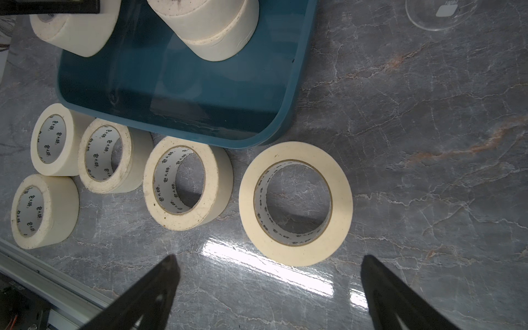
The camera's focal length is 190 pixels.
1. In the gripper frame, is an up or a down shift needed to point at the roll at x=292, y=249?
down
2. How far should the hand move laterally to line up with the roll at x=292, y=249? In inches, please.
right: 0.9 inches
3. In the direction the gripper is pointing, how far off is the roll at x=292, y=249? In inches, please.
2.5 inches
